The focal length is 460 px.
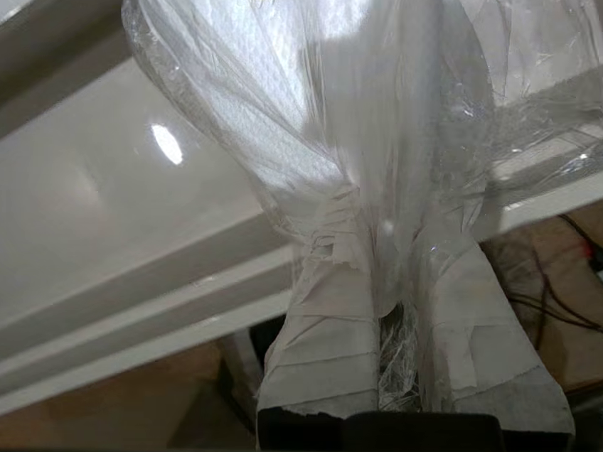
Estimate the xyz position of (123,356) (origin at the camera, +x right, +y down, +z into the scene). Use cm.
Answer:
(-16.1, 11.9, 44.2)

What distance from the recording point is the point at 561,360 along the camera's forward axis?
3.187ft

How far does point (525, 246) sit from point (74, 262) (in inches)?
31.64

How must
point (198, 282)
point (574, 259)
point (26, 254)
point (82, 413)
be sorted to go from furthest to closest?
point (82, 413), point (574, 259), point (26, 254), point (198, 282)

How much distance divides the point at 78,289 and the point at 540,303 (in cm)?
86.4

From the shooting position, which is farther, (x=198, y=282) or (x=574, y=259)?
(x=574, y=259)

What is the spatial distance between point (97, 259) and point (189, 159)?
8.42 inches

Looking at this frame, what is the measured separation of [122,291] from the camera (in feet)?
2.19

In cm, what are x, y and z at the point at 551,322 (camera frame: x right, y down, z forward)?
(54.3, 20.9, 94.5)

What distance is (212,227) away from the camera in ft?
1.96

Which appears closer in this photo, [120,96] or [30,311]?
[120,96]

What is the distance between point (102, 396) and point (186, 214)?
103.7 cm

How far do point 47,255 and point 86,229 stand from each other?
8.2 cm

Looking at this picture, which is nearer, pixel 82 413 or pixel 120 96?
pixel 120 96

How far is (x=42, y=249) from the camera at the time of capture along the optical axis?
673 mm

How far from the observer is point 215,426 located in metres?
1.17

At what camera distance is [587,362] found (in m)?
0.95

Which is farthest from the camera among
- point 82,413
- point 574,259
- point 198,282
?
point 82,413

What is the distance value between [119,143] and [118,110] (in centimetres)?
4.0

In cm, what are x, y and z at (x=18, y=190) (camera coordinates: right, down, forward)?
(-36.4, -4.7, 63.7)

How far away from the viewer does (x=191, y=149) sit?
557 millimetres

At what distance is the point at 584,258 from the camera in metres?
0.88

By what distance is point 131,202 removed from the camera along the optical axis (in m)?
0.61
